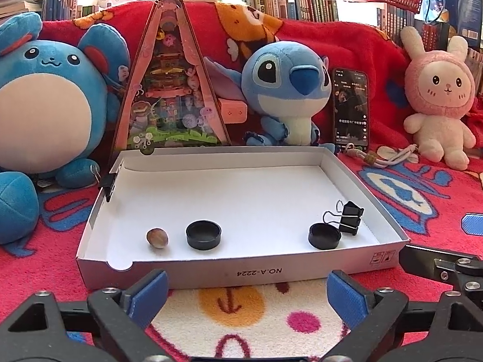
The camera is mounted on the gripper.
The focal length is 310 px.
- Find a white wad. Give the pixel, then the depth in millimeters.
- I can't answer that: there isn't a white wad in the photo.
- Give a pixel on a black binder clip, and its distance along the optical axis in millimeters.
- x=350, y=218, 315 mm
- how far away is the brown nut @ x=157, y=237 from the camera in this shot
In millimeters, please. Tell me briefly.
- Somewhere near 269 mm.
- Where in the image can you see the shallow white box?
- x=210, y=269
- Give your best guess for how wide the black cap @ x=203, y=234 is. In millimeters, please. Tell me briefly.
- 33 mm wide.
